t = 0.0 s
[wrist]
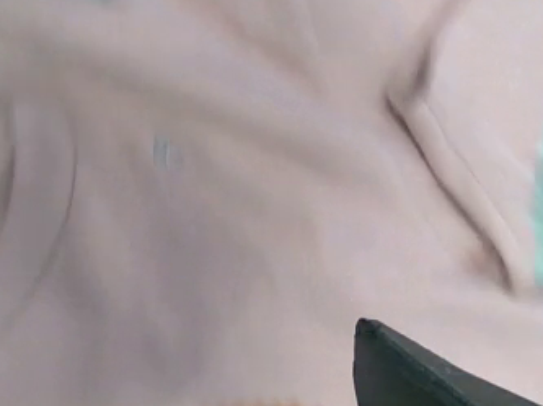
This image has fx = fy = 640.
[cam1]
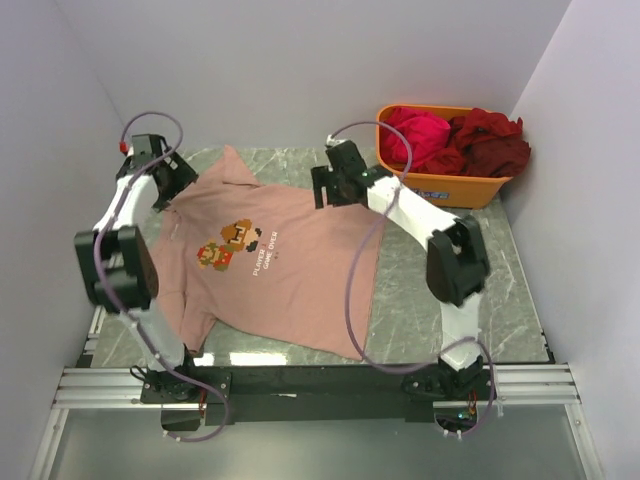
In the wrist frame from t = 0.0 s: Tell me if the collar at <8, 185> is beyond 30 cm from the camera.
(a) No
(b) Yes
a

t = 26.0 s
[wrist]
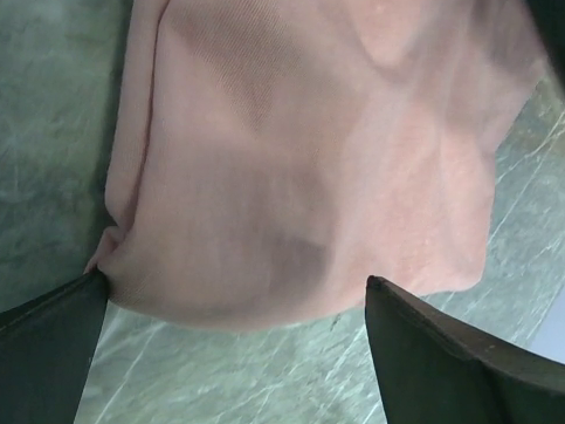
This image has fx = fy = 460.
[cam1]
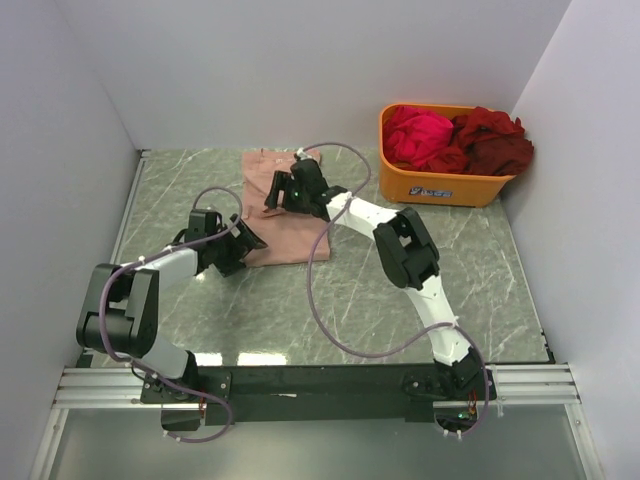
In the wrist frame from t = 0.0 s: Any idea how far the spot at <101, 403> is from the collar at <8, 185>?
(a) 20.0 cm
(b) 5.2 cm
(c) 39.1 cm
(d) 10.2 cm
d

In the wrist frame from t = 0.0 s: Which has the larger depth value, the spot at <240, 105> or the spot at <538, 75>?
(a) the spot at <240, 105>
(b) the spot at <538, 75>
b

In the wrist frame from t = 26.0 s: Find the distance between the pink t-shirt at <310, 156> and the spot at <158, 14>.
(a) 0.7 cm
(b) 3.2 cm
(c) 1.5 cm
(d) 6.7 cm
d

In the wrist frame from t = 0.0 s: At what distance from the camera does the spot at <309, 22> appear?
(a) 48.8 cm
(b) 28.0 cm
b

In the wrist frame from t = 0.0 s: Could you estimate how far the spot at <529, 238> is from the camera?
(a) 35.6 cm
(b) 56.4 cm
a

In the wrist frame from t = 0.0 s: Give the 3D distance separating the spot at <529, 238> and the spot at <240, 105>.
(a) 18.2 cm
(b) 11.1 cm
a

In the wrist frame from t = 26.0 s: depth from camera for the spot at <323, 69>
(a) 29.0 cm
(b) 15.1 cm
b

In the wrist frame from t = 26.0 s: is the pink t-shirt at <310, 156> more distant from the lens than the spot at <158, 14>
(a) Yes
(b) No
a

